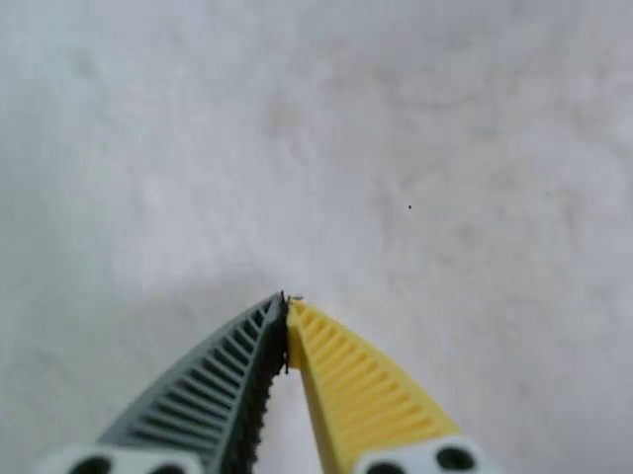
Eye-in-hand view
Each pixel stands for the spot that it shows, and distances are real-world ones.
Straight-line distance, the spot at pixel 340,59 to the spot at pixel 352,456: twelve centimetres.
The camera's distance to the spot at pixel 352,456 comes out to eight centimetres.
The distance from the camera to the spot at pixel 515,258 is fourteen centimetres.
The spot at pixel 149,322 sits fourteen centimetres from the camera.
